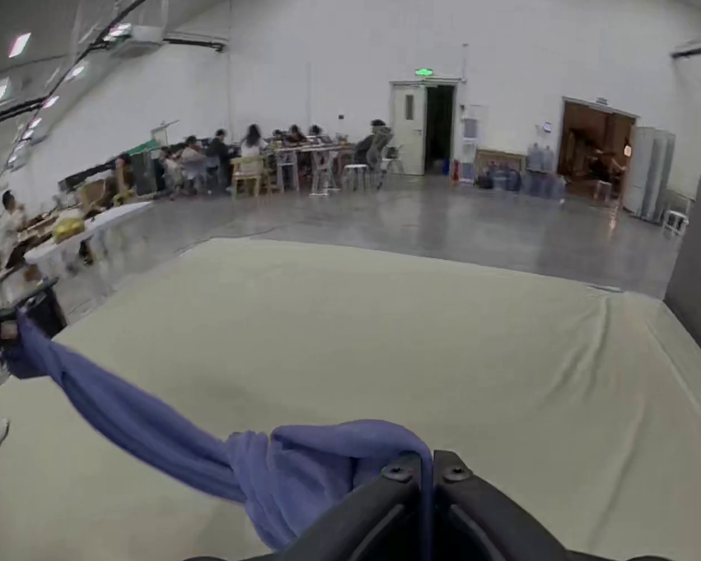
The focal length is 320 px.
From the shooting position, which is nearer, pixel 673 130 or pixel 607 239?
pixel 607 239

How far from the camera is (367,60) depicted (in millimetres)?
5965

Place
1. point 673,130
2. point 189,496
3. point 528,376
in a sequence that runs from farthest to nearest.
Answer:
point 673,130, point 528,376, point 189,496

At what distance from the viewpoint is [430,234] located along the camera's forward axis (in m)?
3.174

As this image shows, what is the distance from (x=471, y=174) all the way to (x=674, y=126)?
477.3 centimetres

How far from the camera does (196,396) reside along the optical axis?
1.897ft

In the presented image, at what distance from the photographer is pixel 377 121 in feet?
15.693

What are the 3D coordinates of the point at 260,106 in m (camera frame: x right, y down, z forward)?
(-2.478, -4.400, 7.320)

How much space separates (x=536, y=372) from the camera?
55.1 centimetres

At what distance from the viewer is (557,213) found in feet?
13.616

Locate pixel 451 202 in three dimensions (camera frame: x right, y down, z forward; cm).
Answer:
(147.0, -120.0, 453.6)

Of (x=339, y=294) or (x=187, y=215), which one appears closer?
(x=339, y=294)

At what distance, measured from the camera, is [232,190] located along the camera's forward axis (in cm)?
551.8

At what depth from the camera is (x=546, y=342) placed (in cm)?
62.8

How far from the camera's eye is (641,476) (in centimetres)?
28.2

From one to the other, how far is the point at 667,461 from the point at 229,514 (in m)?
0.715

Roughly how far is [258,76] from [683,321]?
9002mm

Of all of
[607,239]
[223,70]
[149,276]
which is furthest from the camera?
[223,70]

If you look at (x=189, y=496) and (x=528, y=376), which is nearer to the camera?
(x=189, y=496)

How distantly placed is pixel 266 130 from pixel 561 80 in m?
6.794

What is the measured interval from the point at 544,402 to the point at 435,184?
590.1 cm

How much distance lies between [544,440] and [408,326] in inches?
16.03

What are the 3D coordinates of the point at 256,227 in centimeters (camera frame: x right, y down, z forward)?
(-109.4, -62.0, 361.3)
